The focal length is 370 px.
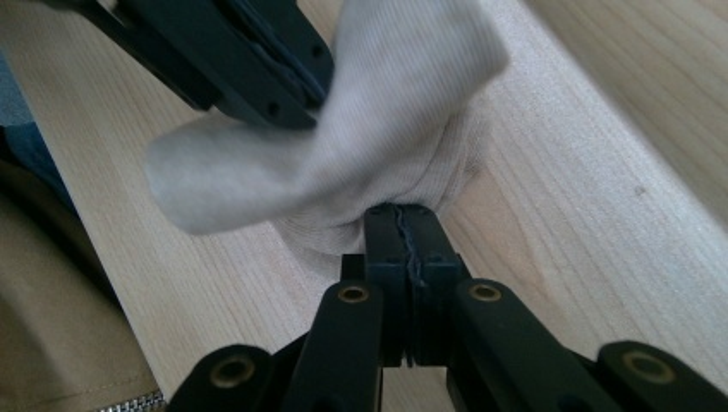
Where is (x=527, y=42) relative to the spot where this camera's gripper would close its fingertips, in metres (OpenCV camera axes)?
(0.041, -0.058, 0.000)

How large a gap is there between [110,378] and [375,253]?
13.8 cm

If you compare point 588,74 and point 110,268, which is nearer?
point 588,74

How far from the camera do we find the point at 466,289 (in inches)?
2.39

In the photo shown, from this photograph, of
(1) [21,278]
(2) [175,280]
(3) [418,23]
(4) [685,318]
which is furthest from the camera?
(1) [21,278]

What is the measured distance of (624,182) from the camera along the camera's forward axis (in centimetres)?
10.3

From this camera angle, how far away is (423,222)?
7.9 cm

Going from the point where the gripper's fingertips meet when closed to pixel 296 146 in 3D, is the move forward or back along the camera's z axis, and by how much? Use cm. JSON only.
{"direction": "back", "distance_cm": 3.4}

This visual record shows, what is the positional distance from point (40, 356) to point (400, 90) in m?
0.17

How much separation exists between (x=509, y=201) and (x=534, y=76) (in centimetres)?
3.9

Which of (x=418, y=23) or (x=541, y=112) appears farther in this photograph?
(x=541, y=112)

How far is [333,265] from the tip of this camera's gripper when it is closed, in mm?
20

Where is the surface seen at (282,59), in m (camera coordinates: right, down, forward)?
(-0.016, -0.030, 0.075)

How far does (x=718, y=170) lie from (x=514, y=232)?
0.06m

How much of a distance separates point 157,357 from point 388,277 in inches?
4.16

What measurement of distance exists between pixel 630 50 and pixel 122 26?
127 millimetres

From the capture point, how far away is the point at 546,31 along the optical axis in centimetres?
11.2

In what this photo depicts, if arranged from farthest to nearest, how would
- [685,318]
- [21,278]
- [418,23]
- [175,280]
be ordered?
[21,278] > [175,280] > [685,318] > [418,23]

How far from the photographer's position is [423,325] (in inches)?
2.46

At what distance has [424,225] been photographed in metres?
0.08

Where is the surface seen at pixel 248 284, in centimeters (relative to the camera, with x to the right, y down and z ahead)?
(-3.8, 2.5, 12.2)

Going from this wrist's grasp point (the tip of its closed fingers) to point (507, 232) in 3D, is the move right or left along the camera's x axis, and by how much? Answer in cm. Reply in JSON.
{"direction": "right", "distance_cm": 3.3}

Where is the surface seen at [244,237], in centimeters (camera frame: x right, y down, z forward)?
(-3.9, 1.0, 12.4)

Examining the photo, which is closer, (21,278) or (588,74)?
(588,74)

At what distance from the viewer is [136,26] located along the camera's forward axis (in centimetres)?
6.2

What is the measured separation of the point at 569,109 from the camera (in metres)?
0.11

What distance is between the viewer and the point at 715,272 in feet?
0.32
